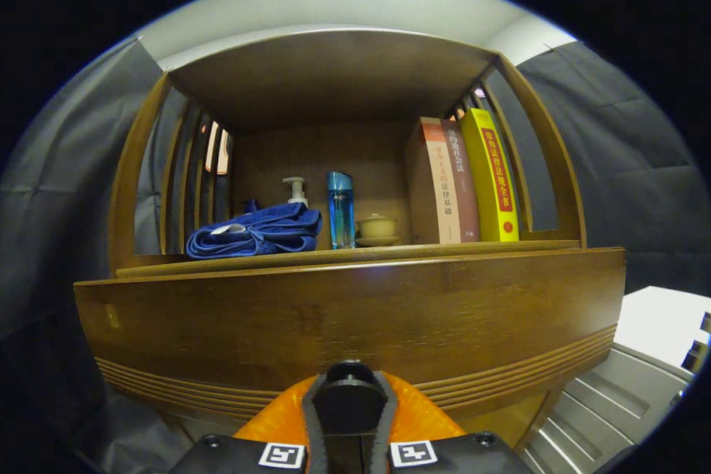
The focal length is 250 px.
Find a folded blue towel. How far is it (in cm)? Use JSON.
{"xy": [254, 233], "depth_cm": 33.7}
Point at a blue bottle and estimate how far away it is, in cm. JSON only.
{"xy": [341, 207], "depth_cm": 54.9}
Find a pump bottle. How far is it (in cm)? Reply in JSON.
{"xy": [296, 191], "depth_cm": 57.0}
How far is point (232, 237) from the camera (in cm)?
34.4
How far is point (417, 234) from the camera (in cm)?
55.7
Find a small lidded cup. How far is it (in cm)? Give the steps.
Pixel: (377, 226)
Edge pixels: (358, 230), (396, 230)
Size in pixels = 396 - 358 = 38 px
Physical size: about 8.1 cm
Depth = focal length * physical size / size in pixels = 250 * 8.1 / 38 = 53.3 cm
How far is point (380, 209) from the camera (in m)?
0.60
